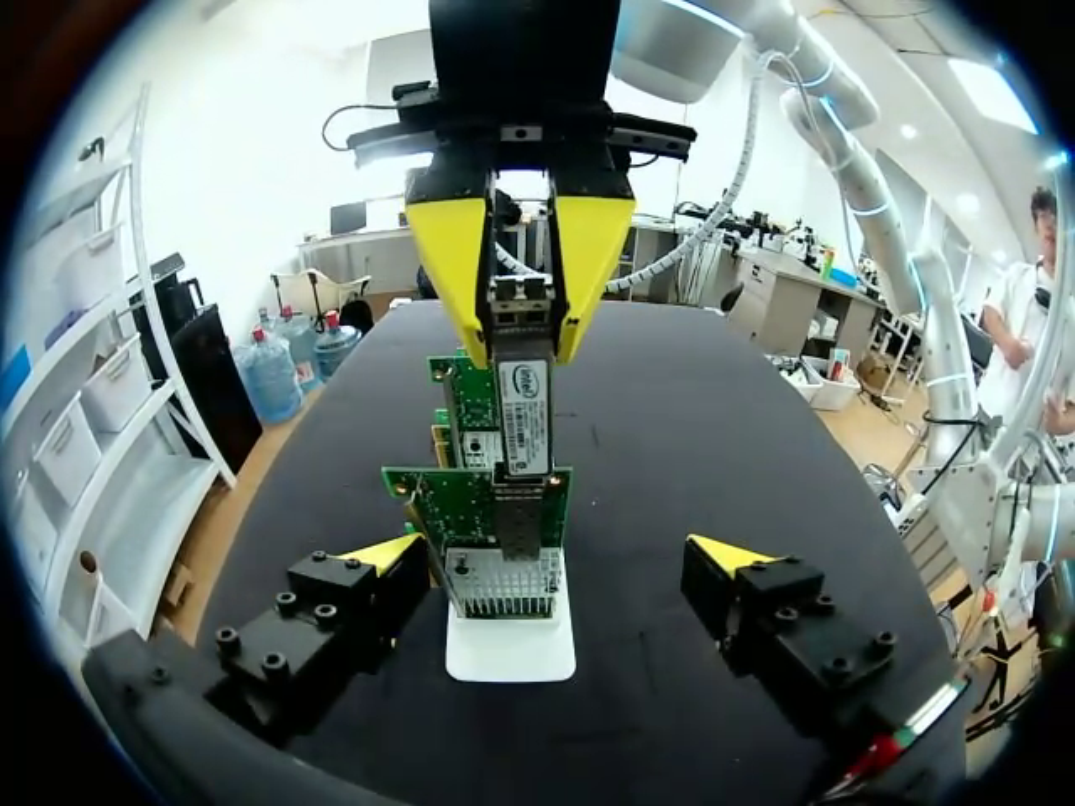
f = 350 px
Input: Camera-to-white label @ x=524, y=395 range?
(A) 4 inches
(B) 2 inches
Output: A
